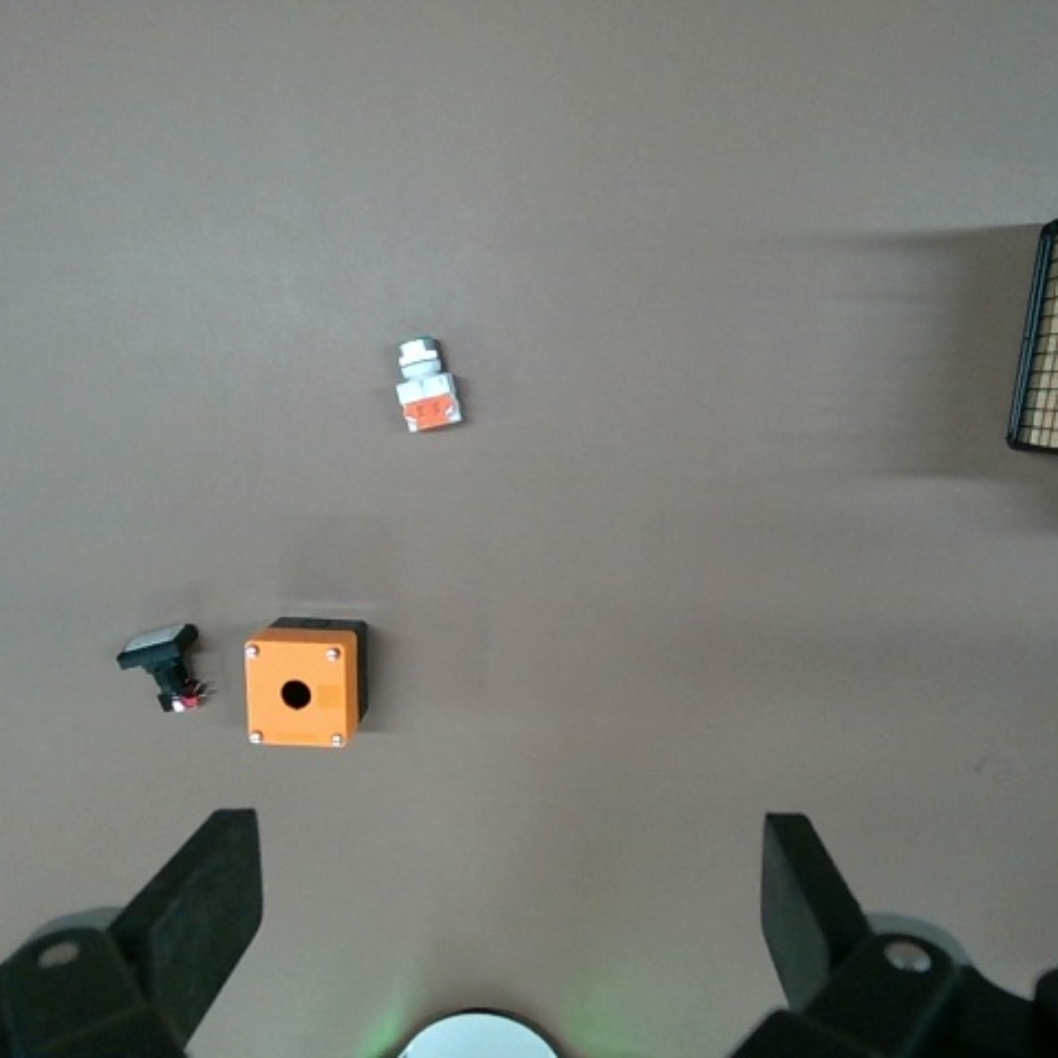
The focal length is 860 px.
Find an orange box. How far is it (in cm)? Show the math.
Pixel: (305, 666)
Edges: (245, 682), (364, 682)
Size in the image = 364 − 245 = 119 px
Real size ≈ 8.3 cm
Distance = focal length × real size ÷ size in the image = 860 × 8.3 ÷ 119 = 60.0 cm
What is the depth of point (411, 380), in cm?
59.7
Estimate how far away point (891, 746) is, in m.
0.664
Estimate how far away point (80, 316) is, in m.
0.621
